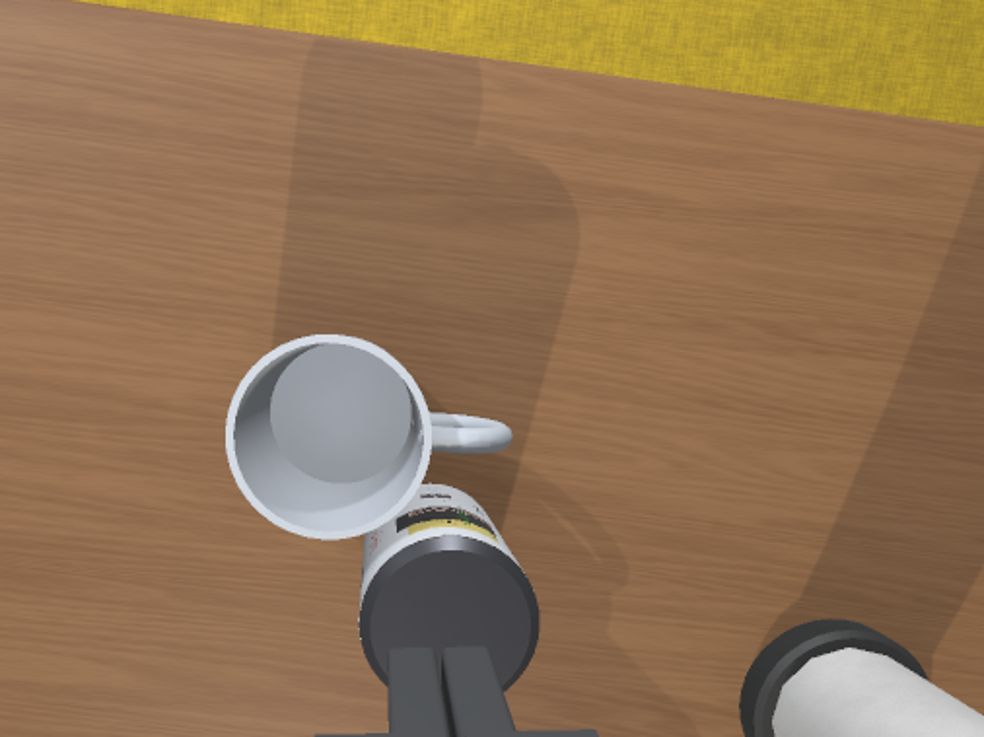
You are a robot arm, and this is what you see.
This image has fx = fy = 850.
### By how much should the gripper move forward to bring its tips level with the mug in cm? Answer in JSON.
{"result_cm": 25.4}

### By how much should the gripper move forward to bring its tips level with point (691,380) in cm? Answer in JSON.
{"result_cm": 26.0}

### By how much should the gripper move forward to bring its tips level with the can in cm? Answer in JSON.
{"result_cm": 13.6}

